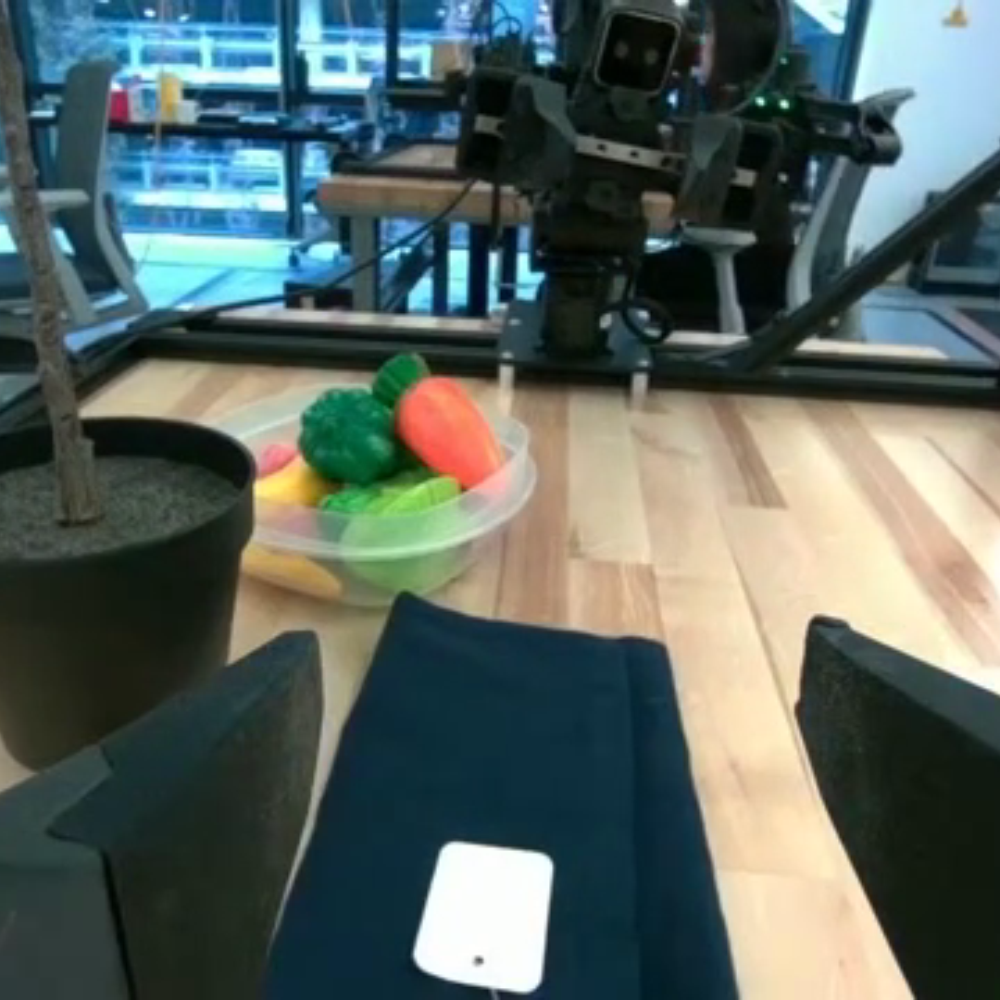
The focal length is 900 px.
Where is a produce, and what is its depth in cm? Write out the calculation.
Position in the image: (345, 443)
Edges: (301, 437), (393, 437)
Span in pixels = 393 - 301 = 92 px
Actual span ≈ 4.7 cm
Depth = focal length × actual span / span in pixels = 900 × 4.7 / 92 = 46.0 cm
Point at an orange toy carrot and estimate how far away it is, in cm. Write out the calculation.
Position in the image: (440, 420)
Edges: (406, 390), (491, 474)
Span in pixels = √((491 - 406)² + (474 - 390)²) = 120 px
Actual span ≈ 6.0 cm
Depth = focal length × actual span / span in pixels = 900 × 6.0 / 120 = 45.0 cm
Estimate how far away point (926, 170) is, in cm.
438.1
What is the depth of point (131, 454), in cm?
36.1
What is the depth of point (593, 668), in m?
0.371
